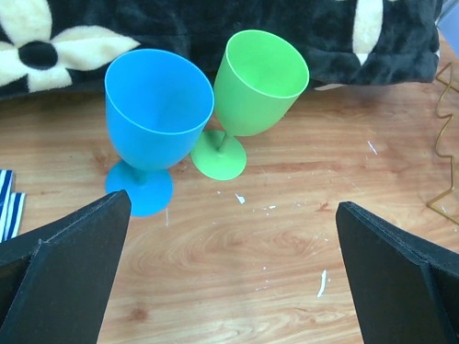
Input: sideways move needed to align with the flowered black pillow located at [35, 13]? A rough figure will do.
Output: Left by 17 centimetres.
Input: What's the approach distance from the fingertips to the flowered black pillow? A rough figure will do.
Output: 20 centimetres.
